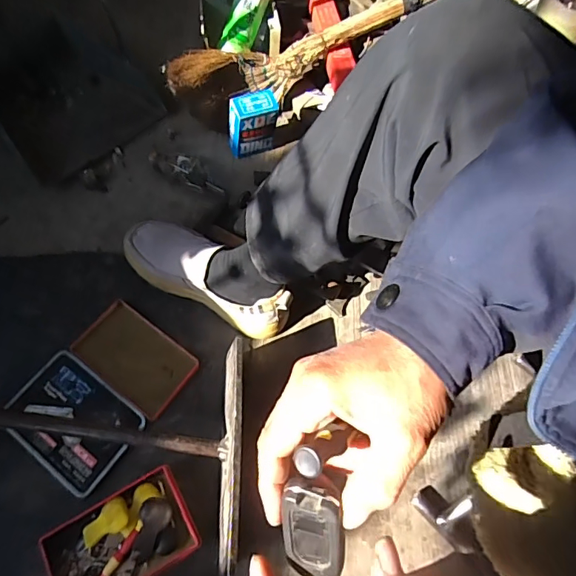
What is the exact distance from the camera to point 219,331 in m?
0.700

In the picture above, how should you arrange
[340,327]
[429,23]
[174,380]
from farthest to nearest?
[340,327], [174,380], [429,23]

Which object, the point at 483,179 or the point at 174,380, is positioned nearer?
the point at 483,179

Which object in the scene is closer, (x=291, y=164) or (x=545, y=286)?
(x=545, y=286)

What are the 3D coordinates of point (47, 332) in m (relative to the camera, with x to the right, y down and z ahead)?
(-0.341, 0.063, 0.651)

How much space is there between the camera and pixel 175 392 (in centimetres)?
65.0

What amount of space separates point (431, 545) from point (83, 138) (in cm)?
82.3

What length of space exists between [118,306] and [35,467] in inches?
8.85

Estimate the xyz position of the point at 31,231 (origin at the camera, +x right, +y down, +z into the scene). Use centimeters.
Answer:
(-40.8, -9.0, 71.2)

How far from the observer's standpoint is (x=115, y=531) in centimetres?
54.9

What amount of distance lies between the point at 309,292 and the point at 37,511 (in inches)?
17.47

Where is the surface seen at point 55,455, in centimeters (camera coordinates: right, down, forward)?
(-28.9, 20.6, 58.5)

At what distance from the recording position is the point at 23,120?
76.9cm

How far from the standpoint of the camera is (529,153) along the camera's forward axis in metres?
0.292

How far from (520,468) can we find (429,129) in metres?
0.296

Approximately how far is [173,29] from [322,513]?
1.071 m

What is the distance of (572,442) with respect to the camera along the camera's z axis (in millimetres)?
342

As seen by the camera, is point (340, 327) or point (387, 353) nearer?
point (387, 353)

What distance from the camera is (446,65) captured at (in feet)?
1.123

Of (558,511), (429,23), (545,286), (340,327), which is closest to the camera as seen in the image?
(545,286)

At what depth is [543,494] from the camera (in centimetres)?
42.1

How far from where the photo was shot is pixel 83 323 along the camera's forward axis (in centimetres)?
66.3

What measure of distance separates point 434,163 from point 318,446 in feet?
0.752
